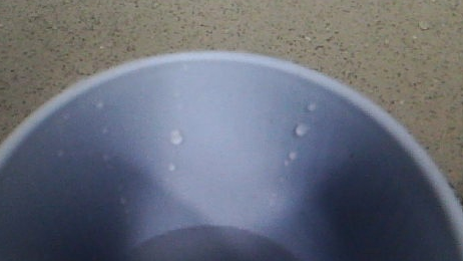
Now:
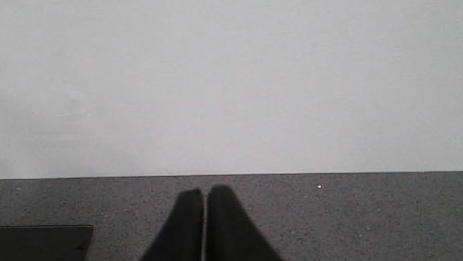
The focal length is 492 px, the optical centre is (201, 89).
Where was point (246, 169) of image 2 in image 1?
out of view
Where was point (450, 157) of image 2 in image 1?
out of view
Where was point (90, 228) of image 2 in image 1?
out of view
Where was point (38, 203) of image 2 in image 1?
out of view
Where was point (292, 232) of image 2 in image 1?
[303, 39]
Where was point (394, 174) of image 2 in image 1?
out of view
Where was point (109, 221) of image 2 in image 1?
[4, 33]
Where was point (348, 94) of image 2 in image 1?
out of view
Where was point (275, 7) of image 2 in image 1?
out of view
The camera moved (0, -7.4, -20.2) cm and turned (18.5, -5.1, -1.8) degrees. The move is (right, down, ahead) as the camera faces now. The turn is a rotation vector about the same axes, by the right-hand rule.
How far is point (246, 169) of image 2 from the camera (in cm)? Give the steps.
Match in image 1: out of view, so can't triangulate
Depth ≈ 59.9 cm
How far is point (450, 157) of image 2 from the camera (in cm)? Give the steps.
Match in image 1: out of view, so can't triangulate
Depth ≈ 60.4 cm
